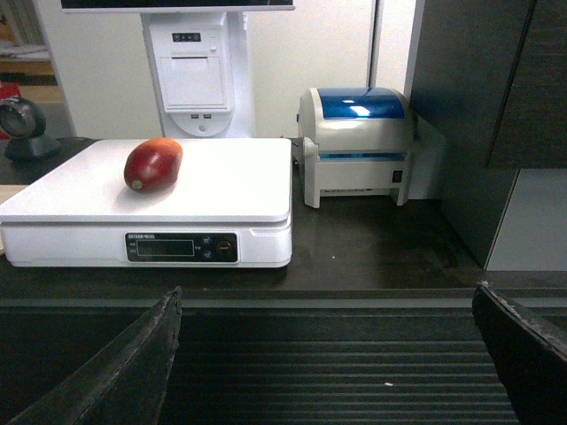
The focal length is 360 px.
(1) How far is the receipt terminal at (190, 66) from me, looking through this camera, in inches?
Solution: around 24.3 inches
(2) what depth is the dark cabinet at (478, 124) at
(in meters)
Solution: around 0.342 meters
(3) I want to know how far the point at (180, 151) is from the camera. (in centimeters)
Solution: around 46.6 centimeters
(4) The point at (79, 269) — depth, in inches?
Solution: around 17.6 inches
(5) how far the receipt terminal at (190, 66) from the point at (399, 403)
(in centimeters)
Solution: around 63.2 centimeters
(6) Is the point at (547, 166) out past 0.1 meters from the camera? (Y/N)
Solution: Y
